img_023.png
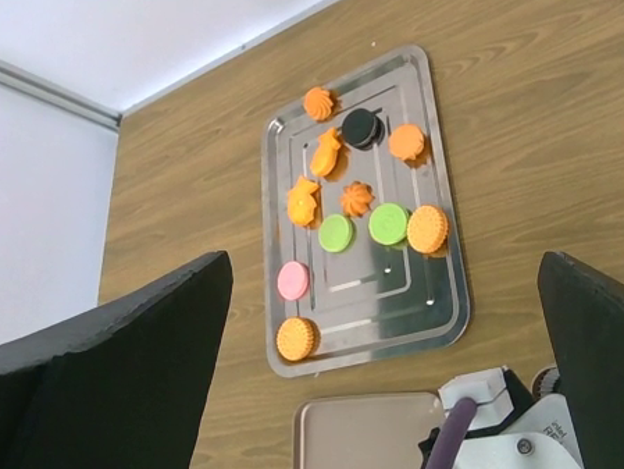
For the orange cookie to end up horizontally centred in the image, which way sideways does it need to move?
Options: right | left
left
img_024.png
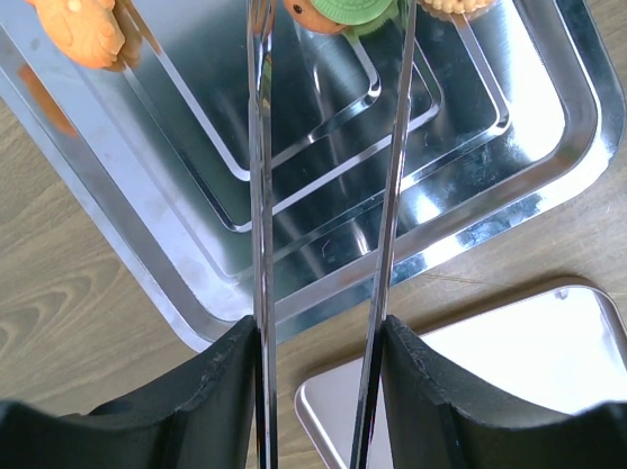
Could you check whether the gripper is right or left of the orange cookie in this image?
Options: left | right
right
